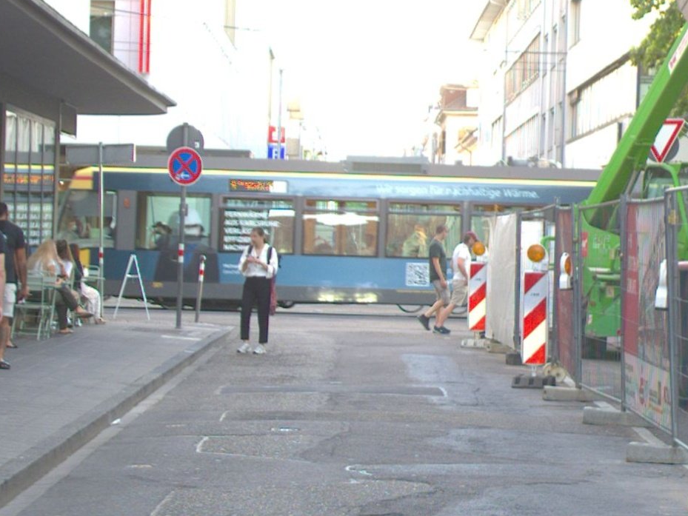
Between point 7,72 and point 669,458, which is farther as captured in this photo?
point 7,72

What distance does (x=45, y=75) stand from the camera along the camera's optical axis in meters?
35.1

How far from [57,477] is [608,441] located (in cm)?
505

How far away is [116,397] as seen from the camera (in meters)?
23.0

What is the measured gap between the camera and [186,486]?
53.5ft

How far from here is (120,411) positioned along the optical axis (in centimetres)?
2151

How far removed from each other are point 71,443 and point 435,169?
36.8 metres

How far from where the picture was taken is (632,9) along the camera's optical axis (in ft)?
234

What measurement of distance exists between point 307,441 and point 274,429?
44.6 inches

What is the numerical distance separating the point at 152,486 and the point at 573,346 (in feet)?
40.5

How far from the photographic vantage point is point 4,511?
14.6m

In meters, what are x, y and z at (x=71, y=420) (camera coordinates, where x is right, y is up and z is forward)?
(-2.16, -1.29, 20.17)

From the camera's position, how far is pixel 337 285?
178ft

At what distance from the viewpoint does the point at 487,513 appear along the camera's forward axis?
48.1ft

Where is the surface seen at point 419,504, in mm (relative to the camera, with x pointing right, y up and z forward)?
(442, -1439, 14887)

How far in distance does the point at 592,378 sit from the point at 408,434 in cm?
907

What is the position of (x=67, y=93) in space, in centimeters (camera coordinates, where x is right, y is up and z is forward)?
(-413, 244, 3813)

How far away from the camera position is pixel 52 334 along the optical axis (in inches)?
1317

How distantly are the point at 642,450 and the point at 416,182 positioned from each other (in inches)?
1384
